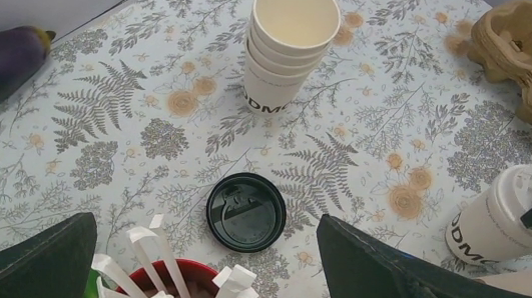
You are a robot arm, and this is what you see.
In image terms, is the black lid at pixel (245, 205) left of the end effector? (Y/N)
N.

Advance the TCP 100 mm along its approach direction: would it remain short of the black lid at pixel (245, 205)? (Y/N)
Y.

